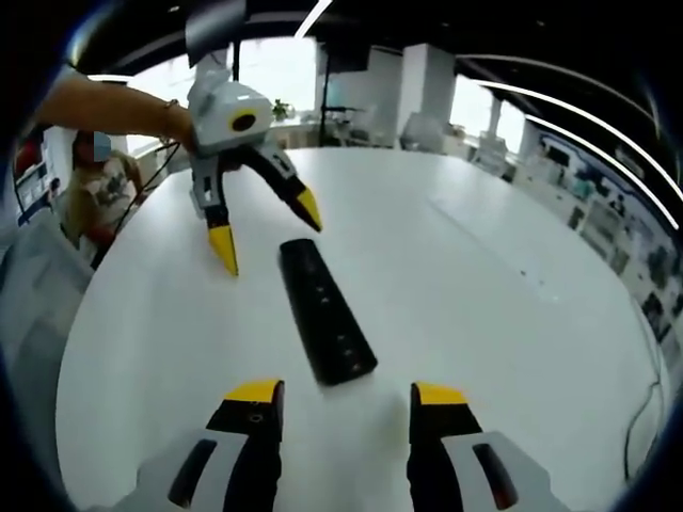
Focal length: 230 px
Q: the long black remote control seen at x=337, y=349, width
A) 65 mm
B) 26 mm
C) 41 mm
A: C
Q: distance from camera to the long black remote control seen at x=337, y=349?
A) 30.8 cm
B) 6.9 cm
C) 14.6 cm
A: C
